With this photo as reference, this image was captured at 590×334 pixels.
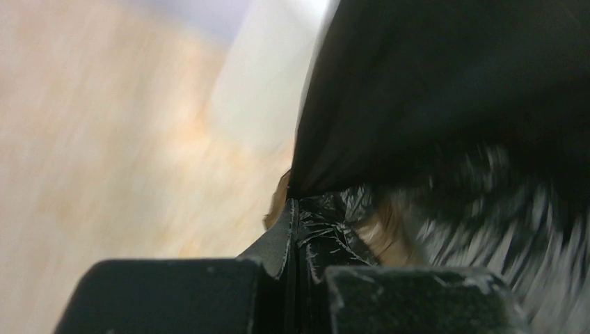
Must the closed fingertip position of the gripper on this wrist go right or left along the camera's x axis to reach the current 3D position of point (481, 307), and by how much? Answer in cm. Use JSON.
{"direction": "right", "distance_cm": 1.8}

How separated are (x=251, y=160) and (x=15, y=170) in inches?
13.32

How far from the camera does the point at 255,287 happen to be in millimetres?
32

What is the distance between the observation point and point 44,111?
40.7 cm

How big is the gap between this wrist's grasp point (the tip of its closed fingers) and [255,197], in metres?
0.408

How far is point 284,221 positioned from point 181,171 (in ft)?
1.363

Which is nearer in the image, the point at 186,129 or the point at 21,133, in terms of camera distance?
the point at 21,133

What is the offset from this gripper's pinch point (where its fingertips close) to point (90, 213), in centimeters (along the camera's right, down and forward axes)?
(-26.6, 3.9, 22.8)

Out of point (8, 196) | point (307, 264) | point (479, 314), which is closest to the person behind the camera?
point (479, 314)

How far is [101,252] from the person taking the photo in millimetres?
363

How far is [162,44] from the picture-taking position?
0.605 m

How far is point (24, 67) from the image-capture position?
1.380ft

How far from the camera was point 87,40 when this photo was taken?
1.657 feet

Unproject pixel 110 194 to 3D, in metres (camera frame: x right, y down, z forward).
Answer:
(-0.257, 0.037, 0.403)

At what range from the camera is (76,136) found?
16.30 inches

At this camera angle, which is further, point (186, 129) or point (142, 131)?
point (186, 129)

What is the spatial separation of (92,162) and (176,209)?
0.128 m

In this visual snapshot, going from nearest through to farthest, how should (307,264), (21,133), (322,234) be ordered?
(307,264)
(322,234)
(21,133)

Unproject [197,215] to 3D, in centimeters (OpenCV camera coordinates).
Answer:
(-15.7, 7.4, 46.3)

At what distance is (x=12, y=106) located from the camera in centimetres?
38.7

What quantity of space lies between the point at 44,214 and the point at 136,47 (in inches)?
13.79

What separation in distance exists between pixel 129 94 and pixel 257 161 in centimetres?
24.8

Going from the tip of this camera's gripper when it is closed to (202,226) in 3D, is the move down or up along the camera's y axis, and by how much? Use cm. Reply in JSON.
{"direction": "down", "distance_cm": 7.2}

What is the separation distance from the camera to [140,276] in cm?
3.2

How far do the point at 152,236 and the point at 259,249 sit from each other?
0.381 m

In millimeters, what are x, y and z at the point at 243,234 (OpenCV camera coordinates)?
(-93, 110, 493)
